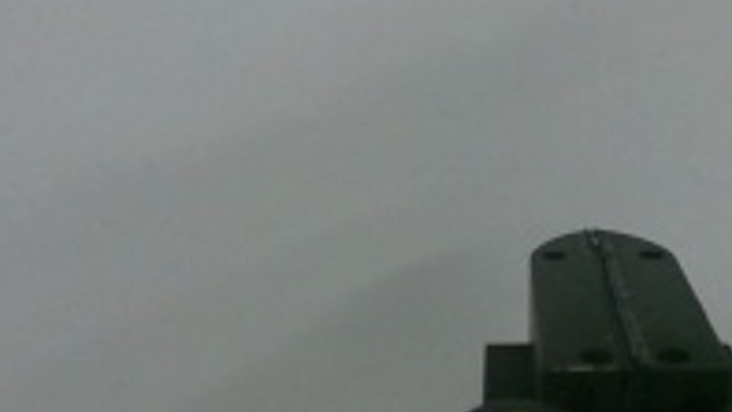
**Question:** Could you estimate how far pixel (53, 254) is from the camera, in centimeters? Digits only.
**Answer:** 15.2

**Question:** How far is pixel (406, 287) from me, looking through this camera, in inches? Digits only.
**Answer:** 5.5

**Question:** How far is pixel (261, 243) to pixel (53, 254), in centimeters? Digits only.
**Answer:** 3.5

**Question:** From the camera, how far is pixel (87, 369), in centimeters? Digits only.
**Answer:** 14.0

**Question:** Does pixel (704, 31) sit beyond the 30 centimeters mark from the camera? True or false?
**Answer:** False

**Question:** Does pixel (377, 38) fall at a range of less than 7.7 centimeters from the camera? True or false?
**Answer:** False

